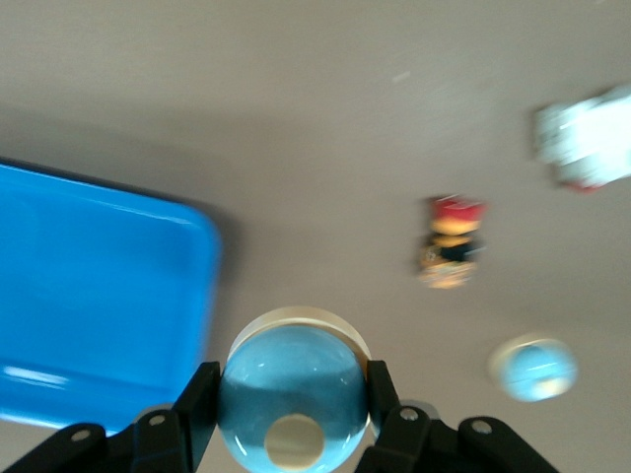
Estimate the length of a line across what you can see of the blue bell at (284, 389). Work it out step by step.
True size ≈ 5.3 cm
Opposite edges: (219, 389), (367, 389)
Apparent size = 367 - 219 = 148 px
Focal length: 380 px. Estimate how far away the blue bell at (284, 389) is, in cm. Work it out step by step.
Depth = focal length · true size / apparent size = 380 · 5.3 / 148 = 13.6 cm
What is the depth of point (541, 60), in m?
0.306
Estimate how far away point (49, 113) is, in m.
0.321
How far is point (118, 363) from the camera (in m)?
0.396
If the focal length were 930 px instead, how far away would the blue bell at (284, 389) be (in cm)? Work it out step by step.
Depth = focal length · true size / apparent size = 930 · 5.3 / 148 = 33.3 cm
